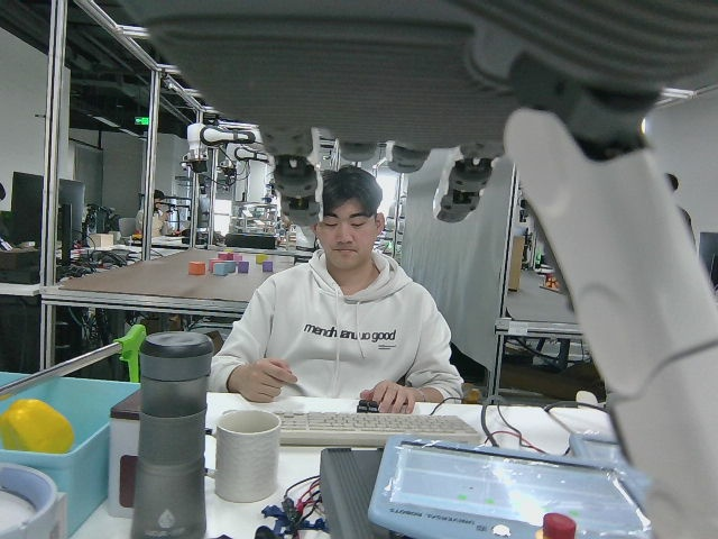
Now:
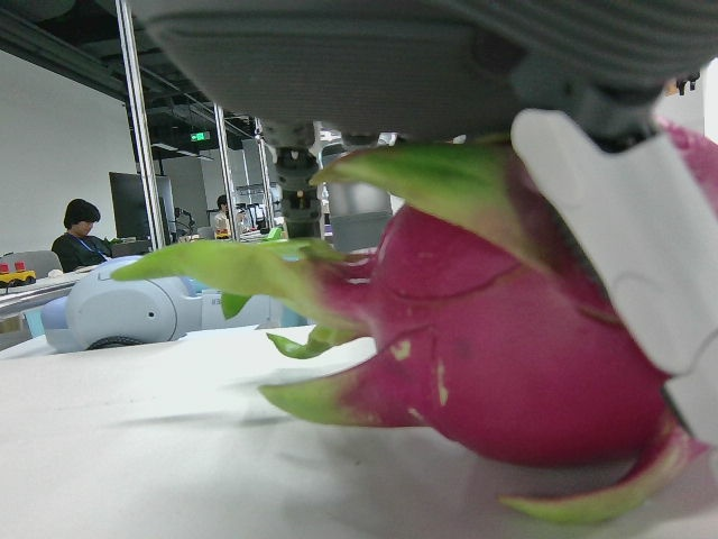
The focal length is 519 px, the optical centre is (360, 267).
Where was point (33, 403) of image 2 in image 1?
out of view
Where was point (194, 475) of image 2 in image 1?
out of view
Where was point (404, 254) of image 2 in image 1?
out of view
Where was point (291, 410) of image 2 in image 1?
out of view
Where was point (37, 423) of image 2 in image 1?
out of view
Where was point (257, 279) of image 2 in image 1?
out of view
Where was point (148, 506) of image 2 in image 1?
out of view
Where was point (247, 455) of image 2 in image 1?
out of view
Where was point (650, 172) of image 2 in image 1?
moved
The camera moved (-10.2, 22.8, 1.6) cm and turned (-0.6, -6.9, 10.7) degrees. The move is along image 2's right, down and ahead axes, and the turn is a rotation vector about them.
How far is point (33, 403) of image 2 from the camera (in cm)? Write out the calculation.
Match in image 1: out of view, so can't triangulate
Depth ≈ 28.0 cm
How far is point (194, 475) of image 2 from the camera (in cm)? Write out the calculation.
Match in image 1: out of view, so can't triangulate
Depth ≈ 17.6 cm
